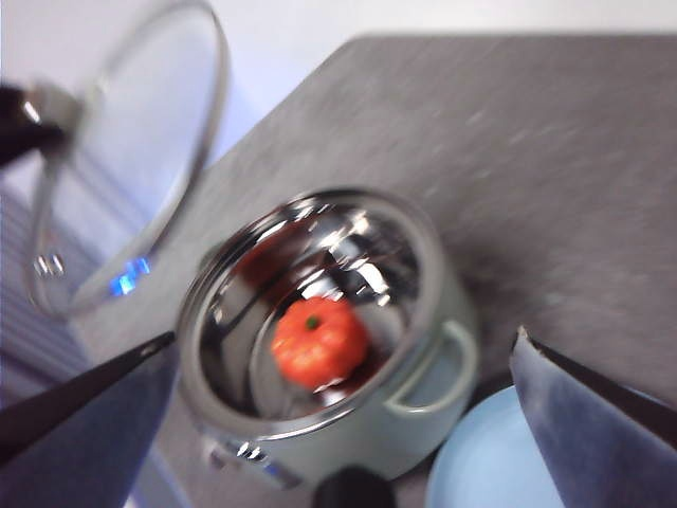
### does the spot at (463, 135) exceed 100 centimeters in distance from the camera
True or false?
false

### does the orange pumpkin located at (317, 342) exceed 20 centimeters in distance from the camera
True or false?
true

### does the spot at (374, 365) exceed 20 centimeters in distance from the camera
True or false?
true

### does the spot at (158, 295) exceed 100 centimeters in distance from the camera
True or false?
false

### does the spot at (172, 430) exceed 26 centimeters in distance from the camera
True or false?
true

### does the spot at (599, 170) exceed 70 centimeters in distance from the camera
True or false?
false

